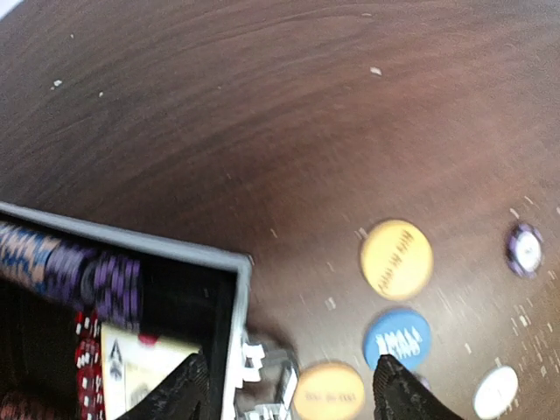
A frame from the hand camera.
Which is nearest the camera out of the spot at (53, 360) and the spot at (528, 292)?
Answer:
I'd say the spot at (53, 360).
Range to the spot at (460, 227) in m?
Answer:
Approximately 0.181 meters.
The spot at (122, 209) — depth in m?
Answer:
About 0.175 meters from the camera.
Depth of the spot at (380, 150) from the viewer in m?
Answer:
0.181 meters, roughly.
